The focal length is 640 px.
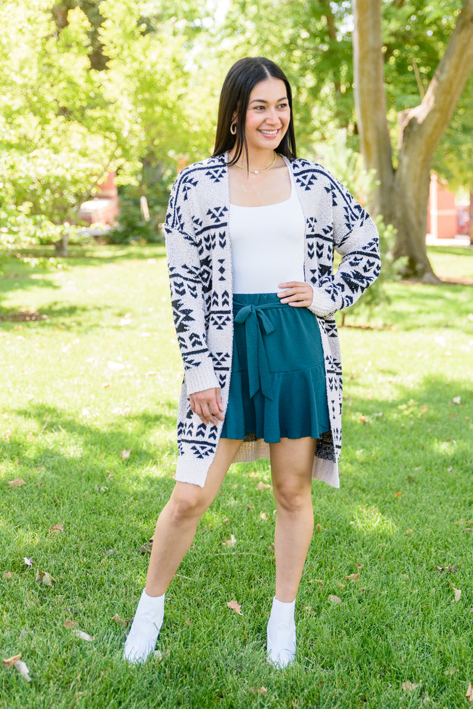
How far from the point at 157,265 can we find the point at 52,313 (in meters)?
6.38

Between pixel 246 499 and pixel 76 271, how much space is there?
1172 centimetres

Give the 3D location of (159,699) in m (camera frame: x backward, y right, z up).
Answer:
(-2.13, -0.26, -1.15)

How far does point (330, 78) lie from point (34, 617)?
1945 cm

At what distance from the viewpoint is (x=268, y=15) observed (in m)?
17.8

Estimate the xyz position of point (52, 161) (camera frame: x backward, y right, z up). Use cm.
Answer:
(-819, -235, 247)

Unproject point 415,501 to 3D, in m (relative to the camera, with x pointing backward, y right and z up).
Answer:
(-3.81, 1.07, -0.88)

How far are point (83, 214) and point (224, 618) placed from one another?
126 ft

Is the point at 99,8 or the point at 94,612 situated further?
the point at 99,8

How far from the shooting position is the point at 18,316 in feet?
30.3

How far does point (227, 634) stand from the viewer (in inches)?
99.3

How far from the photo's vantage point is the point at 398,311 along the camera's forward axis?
10.3 meters

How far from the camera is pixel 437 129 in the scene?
1303cm

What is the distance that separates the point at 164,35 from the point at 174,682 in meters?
21.5

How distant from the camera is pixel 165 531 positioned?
225 centimetres

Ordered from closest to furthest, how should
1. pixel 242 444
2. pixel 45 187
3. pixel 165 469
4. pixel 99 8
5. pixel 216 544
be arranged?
pixel 242 444, pixel 216 544, pixel 165 469, pixel 45 187, pixel 99 8

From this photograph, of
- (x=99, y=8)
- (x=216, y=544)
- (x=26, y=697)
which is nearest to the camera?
(x=26, y=697)

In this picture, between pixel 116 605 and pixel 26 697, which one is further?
pixel 116 605

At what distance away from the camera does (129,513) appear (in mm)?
3477

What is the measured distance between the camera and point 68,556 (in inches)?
119

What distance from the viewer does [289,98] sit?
2305mm

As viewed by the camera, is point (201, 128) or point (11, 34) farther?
point (201, 128)

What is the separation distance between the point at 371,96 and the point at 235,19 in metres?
8.57
